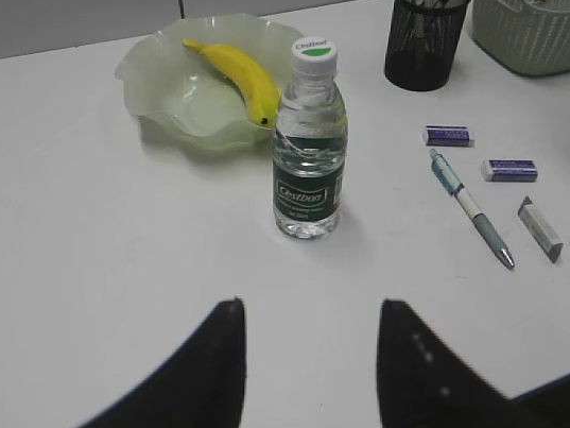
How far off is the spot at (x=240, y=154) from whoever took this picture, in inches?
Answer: Depth: 20.6 in.
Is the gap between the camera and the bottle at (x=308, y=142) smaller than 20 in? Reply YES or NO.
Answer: YES
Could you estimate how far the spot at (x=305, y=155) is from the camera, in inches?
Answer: I'd say 15.0 in.
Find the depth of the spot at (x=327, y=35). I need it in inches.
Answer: The camera is 26.5 in from the spot at (x=327, y=35).
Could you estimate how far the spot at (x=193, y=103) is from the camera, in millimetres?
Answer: I'd say 575 mm.
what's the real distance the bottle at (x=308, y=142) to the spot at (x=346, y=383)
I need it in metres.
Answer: roughly 0.172 m
